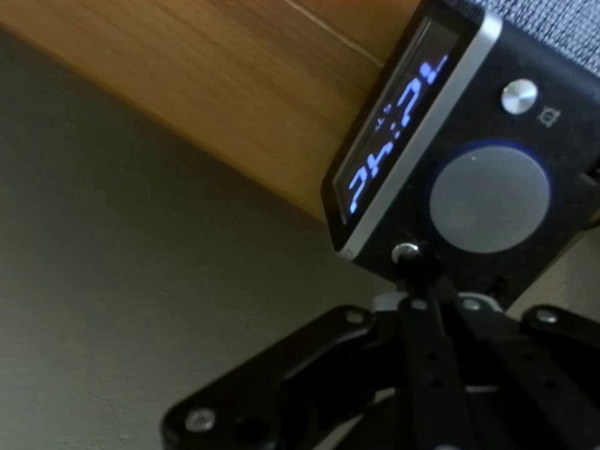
which nearer pixel 370,49 or the alarm clock @ 488,194: alarm clock @ 488,194
pixel 292,323 depth value (inches): 20.8
measured depth of pixel 2,164 (inches): 18.6
pixel 210,191/pixel 594,57 closer to camera: pixel 594,57
